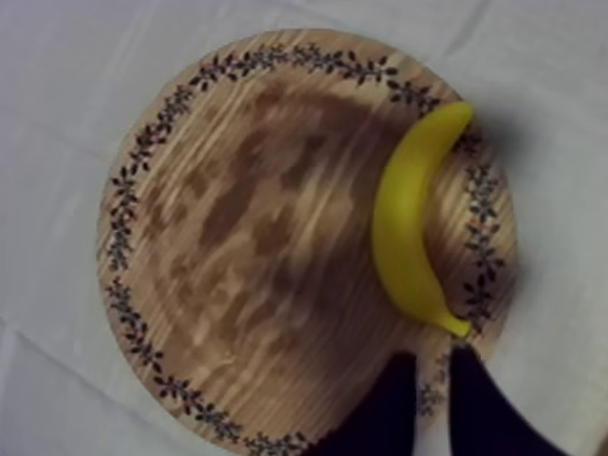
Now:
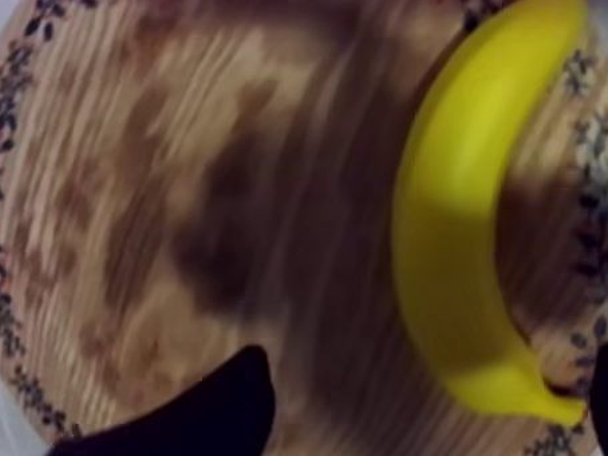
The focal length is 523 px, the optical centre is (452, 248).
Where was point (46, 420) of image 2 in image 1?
[123, 318]
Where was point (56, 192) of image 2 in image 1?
[185, 174]
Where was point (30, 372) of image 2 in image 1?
[125, 282]
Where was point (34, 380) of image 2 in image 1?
[125, 289]
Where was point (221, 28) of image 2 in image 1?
[302, 106]
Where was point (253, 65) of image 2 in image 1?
[315, 128]
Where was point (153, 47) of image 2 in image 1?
[264, 108]
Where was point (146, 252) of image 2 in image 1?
[235, 215]
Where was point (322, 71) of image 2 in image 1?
[349, 135]
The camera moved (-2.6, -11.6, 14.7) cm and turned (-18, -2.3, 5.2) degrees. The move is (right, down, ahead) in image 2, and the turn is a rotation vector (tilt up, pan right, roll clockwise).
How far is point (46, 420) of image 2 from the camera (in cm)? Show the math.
Match in image 1: (123, 318)
Lens distortion: too large to triangulate
Depth by eye ≈ 19.0 cm
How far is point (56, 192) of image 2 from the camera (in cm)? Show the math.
Match in image 1: (185, 174)
Lens distortion: too large to triangulate
Depth by eye ≈ 16.4 cm
